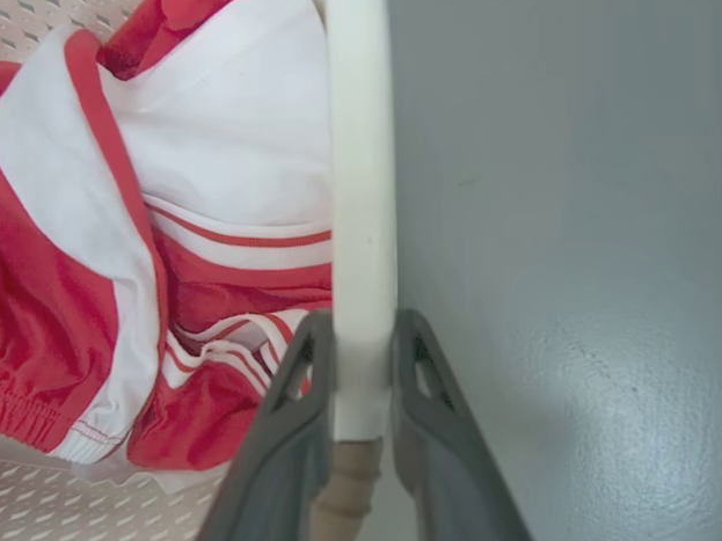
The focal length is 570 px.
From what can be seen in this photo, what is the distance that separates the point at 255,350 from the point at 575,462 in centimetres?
13.2

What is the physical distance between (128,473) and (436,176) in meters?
0.183

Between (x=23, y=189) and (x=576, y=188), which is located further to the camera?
(x=576, y=188)

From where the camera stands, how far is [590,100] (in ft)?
0.785

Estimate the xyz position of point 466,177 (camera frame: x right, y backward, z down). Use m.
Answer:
(0.045, -0.246, -0.040)

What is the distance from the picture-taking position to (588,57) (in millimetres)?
242

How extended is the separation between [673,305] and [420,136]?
0.405 feet

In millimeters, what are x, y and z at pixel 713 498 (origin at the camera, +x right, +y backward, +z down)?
(131, -210, 85)

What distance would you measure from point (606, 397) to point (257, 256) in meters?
0.145

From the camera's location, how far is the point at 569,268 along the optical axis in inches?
9.15

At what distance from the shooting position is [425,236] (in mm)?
245

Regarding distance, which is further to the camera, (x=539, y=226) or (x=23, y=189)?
(x=539, y=226)

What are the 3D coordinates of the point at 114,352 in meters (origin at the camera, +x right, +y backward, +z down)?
(-0.095, -0.215, 0.032)

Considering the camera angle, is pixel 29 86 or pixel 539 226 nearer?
pixel 29 86

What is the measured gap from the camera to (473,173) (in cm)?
24.5

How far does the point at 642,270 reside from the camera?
22.6 cm

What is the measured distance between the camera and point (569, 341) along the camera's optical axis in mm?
229

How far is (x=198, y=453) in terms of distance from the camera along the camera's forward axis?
0.218 meters

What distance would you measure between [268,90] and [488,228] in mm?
107

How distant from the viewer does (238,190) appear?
0.645ft

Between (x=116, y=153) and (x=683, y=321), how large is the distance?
0.219 meters
